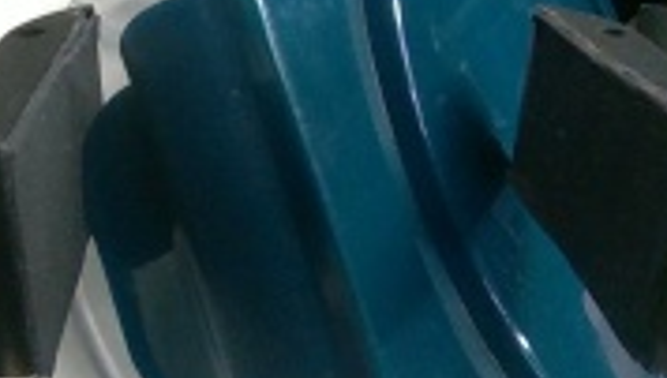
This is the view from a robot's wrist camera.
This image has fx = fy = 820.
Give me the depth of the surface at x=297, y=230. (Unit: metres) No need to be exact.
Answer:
0.08 meters.
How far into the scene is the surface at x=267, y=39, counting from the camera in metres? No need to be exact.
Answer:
0.08 meters.
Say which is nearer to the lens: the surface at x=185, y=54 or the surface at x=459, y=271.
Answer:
The surface at x=185, y=54.
